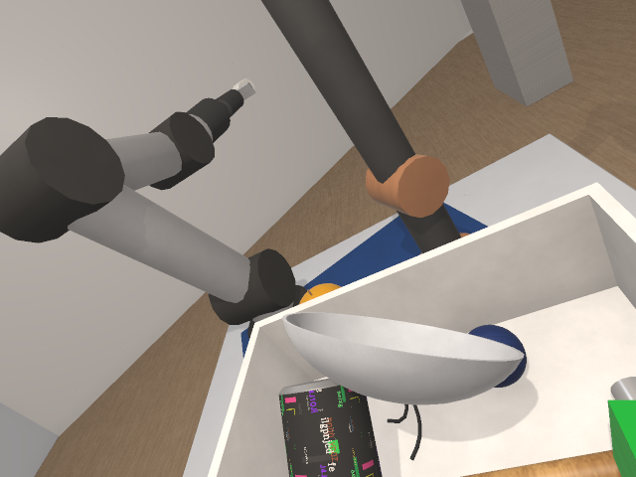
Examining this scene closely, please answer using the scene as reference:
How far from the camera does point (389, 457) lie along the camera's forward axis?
37.8 centimetres

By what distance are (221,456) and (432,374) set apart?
22.6 centimetres

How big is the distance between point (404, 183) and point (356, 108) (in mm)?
91

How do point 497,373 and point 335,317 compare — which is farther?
point 335,317

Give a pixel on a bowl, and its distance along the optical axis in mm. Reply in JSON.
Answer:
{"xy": [399, 367], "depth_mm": 221}

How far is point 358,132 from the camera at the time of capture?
392mm

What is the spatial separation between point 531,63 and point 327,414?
2546 mm

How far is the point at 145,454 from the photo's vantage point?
6.456 feet

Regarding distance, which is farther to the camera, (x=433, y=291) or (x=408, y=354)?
(x=433, y=291)

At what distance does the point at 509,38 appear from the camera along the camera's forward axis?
2150mm

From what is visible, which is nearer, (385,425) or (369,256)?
(385,425)

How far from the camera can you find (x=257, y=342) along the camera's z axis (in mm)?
447

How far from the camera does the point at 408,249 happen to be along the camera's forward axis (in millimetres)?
610

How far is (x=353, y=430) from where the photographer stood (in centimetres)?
29.5

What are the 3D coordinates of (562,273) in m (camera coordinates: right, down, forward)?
(0.237, 0.034, 0.372)

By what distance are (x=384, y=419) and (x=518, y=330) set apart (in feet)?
0.555

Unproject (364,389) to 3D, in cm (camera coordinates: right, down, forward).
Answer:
(3.0, 9.6, 24.7)

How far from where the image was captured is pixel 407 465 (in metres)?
0.362
